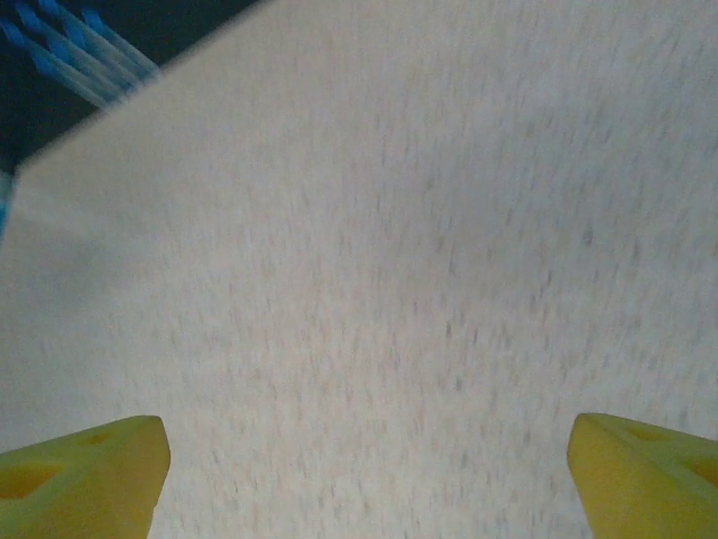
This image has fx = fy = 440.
| pixel 160,457 depth from viewpoint (inches) | 4 |
| farthest of pixel 192,318 and pixel 487,420 | pixel 192,318 |
| range pixel 278,493 to pixel 68,382 (inches) | 12 |
| real distance pixel 192,318 to pixel 160,457 (inches) | 12 |
| distance from camera to pixel 278,493 (inches) | 11 |
| 3D dist pixel 551,78 to pixel 487,420 (inches) | 8 |
| camera-to-pixel 21,236 distance (inches) | 25 |
